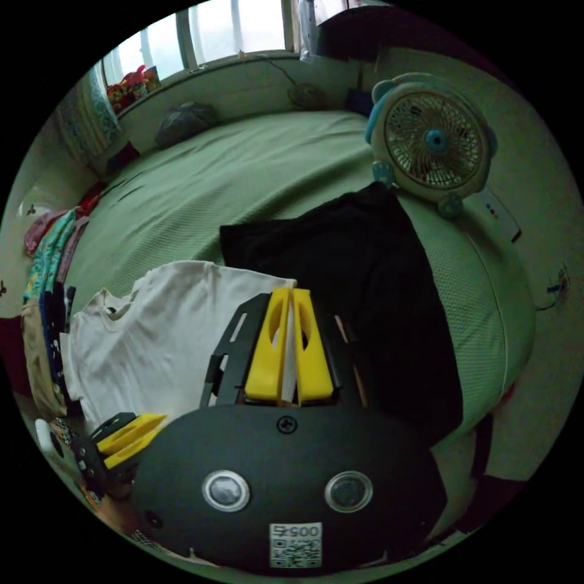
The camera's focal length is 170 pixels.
How much distance separates the camera from pixel 212,194 in centimeters? ~34.6 centimeters
Is pixel 172,184 more than 20 centimeters from where the picture was taken? (yes/no) Yes
closer one? pixel 261,189 / pixel 357,257 Pixel 357,257
What's the distance to pixel 406,270 from the camera position in centimeters? ~23.0 centimeters
what is distance of pixel 173,343 to the camera
[centimeters] ~22.4 centimeters
